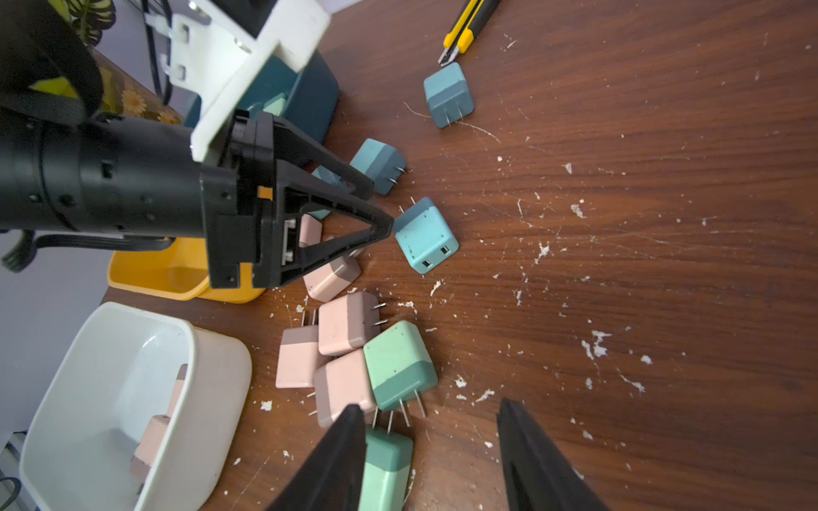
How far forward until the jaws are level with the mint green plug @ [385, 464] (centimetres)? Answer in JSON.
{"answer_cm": 5}
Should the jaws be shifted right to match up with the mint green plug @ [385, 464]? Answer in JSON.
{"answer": false}
